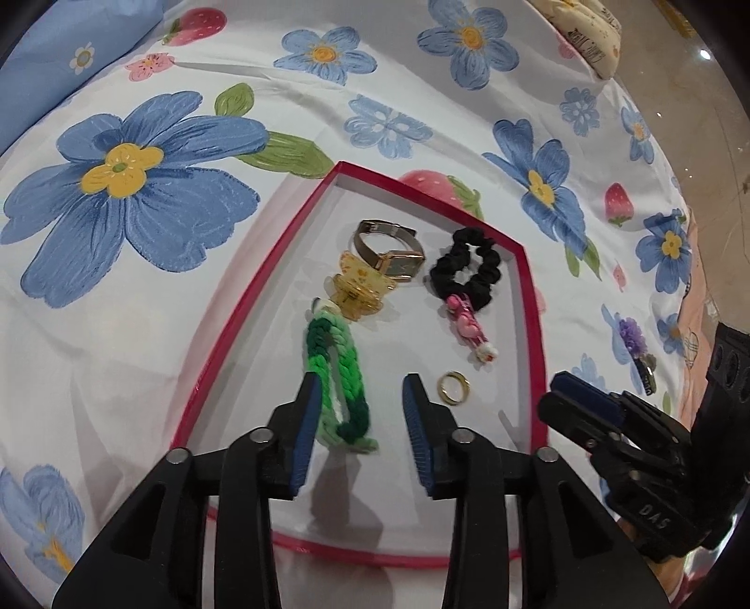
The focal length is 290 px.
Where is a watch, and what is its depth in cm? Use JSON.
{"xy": [399, 265], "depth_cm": 21.5}
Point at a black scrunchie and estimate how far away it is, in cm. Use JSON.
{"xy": [457, 258], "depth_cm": 23.9}
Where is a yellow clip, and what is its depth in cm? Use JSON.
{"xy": [360, 286], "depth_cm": 18.5}
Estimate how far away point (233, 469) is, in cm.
6.2
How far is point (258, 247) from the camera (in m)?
0.19
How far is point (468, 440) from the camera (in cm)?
7.4
